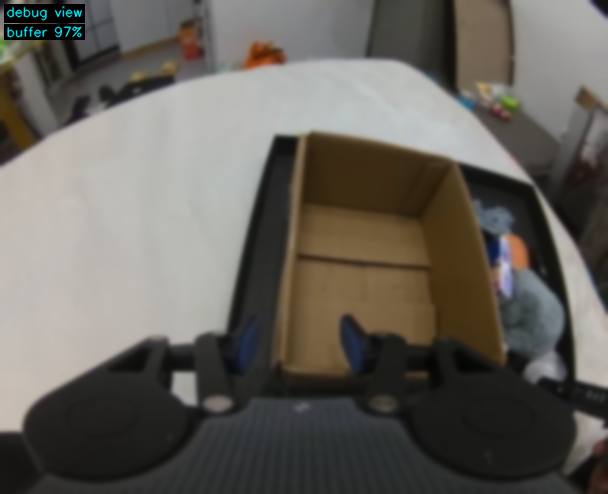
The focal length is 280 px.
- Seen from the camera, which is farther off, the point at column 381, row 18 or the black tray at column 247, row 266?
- the point at column 381, row 18
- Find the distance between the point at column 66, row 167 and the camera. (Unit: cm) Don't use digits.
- thirty-seven centimetres
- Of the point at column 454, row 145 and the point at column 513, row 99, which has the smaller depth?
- the point at column 454, row 145
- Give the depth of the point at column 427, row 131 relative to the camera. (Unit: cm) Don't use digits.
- forty-three centimetres
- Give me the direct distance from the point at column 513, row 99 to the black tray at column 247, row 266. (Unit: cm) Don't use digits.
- one hundred centimetres
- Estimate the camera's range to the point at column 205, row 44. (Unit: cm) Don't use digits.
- one hundred thirty-six centimetres
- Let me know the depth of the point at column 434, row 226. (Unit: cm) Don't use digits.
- twenty-six centimetres
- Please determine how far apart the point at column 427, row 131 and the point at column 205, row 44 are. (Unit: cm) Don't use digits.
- one hundred sixty-five centimetres
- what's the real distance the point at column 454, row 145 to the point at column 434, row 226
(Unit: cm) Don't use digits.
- twenty-five centimetres
